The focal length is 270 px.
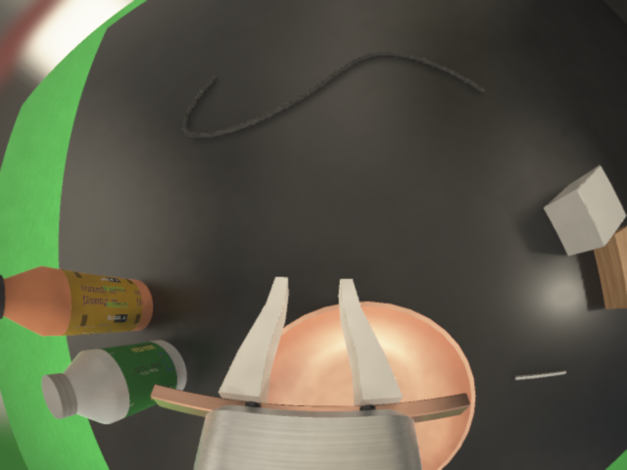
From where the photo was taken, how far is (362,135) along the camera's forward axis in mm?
230

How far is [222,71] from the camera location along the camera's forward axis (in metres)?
0.280

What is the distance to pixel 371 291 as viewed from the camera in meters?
0.202

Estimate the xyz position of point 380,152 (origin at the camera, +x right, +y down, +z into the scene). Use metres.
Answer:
(0.058, -0.072, 0.224)

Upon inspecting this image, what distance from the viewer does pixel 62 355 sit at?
1204mm

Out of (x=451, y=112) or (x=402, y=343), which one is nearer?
(x=402, y=343)

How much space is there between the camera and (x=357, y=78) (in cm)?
24.6

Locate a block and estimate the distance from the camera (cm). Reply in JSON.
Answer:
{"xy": [612, 269], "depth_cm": 14.2}

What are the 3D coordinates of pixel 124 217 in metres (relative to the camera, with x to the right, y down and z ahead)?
(-0.214, -0.019, 0.259)

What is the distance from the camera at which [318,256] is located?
214 millimetres

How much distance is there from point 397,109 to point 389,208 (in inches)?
3.96

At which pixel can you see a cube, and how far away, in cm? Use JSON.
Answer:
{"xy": [586, 212], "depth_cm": 13.6}

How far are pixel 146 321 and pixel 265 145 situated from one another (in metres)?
0.206

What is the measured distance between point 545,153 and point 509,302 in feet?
0.514

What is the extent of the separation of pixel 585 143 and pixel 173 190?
464 millimetres

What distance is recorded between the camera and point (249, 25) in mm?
297

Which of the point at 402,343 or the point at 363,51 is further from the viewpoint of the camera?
the point at 363,51

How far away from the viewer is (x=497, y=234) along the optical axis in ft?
0.633

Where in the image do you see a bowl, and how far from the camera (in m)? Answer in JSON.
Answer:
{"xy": [409, 354], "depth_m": 0.178}

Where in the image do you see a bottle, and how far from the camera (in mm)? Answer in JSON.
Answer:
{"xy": [114, 381], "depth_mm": 130}
